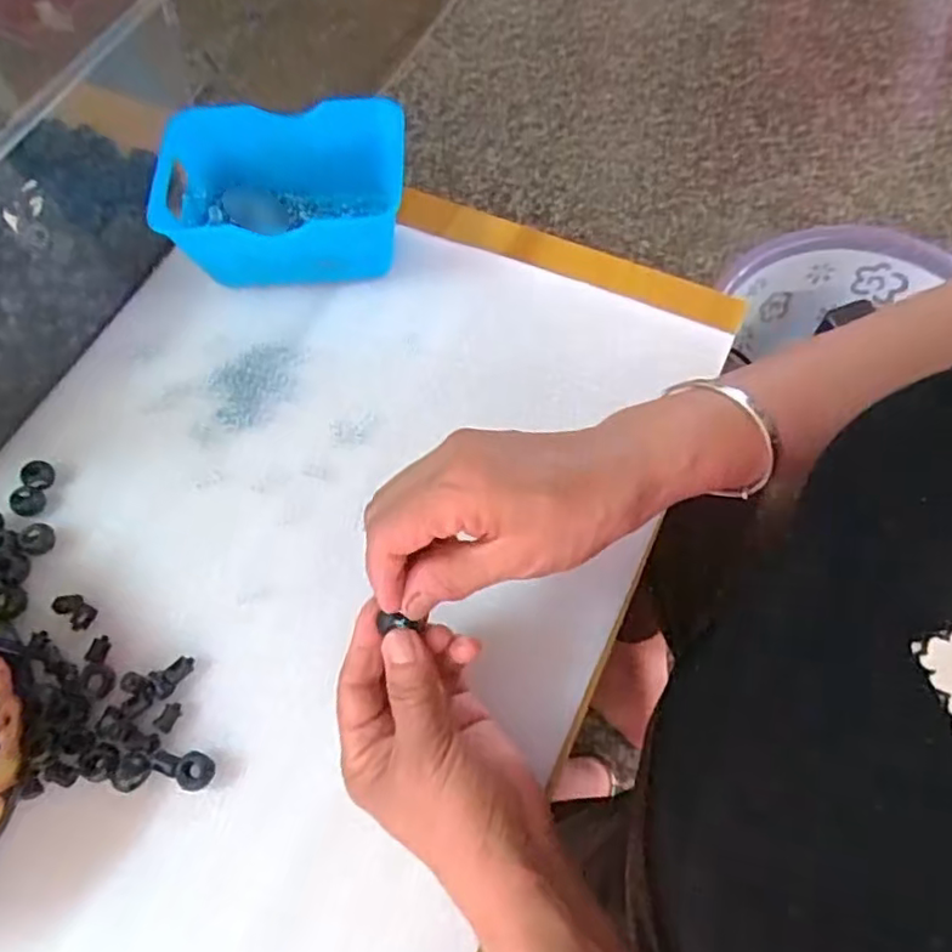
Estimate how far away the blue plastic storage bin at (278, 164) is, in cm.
46.6
